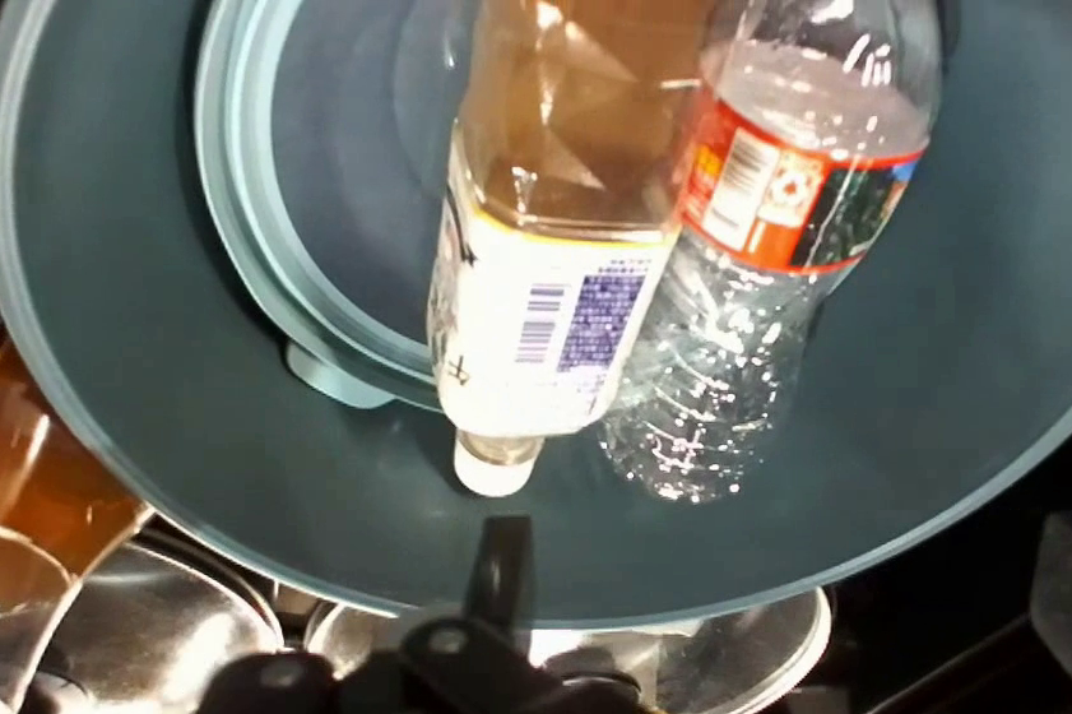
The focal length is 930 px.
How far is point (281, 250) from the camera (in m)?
0.298
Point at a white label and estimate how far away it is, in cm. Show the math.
Location: (541, 297)
Opposite edges: (433, 275), (627, 354)
Span in pixels = √((627 - 433)² + (354 - 275)²) = 209 px
Actual span ≈ 6.1 cm
Distance = focal length × actual span / span in pixels = 930 × 6.1 / 209 = 27.1 cm
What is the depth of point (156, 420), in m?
0.274
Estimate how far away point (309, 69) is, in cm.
27.5
